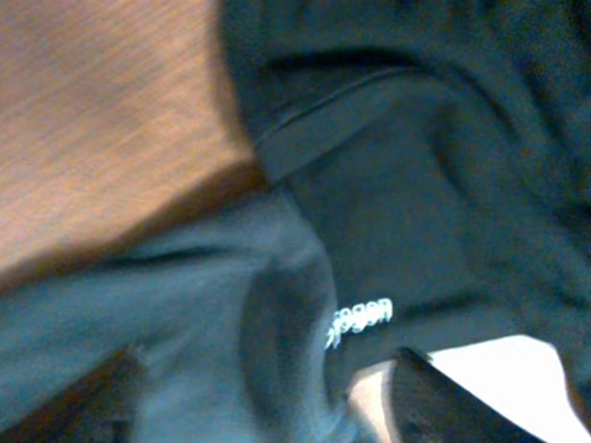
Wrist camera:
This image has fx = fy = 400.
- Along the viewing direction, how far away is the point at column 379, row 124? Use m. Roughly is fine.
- 0.17 meters
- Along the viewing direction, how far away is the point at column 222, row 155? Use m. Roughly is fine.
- 0.17 meters
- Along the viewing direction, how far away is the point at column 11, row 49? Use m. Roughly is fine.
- 0.15 meters
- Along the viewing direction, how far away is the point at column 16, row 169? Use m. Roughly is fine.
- 0.16 meters
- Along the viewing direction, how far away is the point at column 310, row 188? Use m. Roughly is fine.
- 0.18 meters
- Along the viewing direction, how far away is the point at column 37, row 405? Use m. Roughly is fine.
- 0.20 meters
